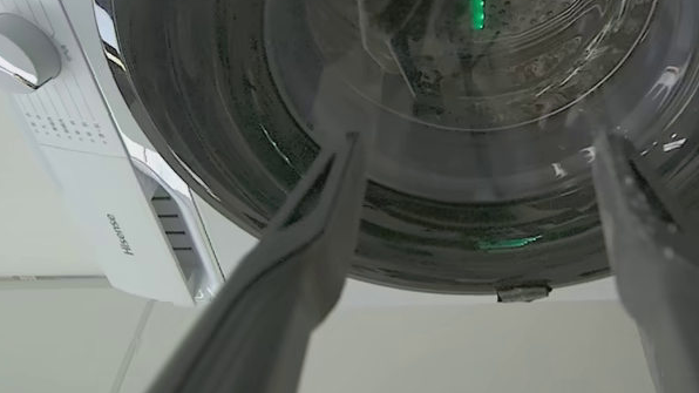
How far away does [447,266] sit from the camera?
0.510m

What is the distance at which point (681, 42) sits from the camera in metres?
0.355

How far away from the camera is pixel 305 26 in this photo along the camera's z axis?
1.294 feet

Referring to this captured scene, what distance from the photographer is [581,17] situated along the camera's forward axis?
39.0cm

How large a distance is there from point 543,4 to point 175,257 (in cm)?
40.0

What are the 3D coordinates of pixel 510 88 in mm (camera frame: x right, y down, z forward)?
(127, -86, 447)

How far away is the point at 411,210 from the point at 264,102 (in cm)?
15.8

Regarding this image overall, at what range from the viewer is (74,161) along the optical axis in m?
0.529

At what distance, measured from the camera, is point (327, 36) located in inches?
16.14

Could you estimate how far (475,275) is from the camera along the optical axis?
1.668 feet

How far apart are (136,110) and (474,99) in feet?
0.812

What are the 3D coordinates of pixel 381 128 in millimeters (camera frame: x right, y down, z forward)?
(25, -56, 472)

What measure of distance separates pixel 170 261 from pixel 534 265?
1.091 feet

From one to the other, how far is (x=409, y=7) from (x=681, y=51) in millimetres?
197

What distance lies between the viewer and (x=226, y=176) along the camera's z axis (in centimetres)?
46.0

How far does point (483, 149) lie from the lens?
0.482m

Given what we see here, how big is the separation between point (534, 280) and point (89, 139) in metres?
0.386

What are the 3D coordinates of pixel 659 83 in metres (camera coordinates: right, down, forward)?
(0.227, -0.081, 0.388)
